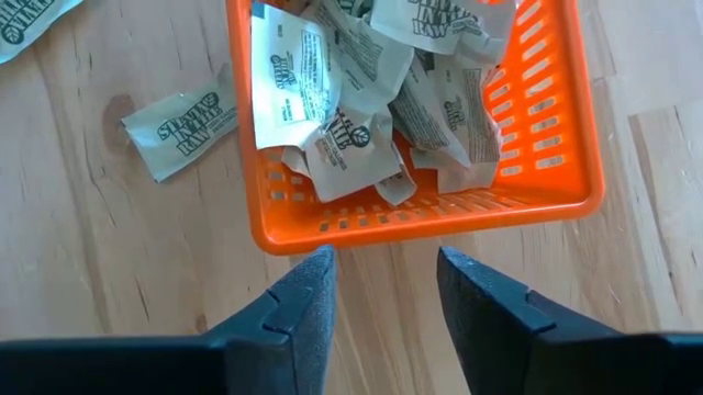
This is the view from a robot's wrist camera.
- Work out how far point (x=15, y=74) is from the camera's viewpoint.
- 17.2 cm
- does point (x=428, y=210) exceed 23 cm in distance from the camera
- No
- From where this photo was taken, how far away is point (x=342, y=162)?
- 14.5 cm
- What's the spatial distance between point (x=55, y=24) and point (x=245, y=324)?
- 20.0 cm
